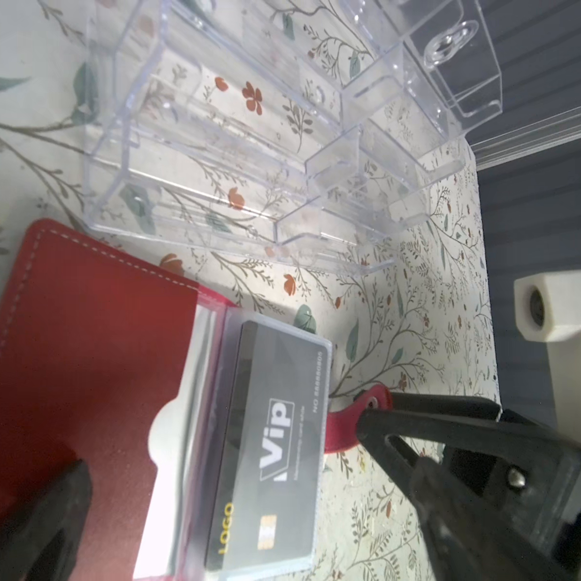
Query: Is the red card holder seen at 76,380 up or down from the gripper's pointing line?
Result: up
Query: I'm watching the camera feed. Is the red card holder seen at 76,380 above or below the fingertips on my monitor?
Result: above
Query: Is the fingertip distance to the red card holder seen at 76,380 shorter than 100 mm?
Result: yes
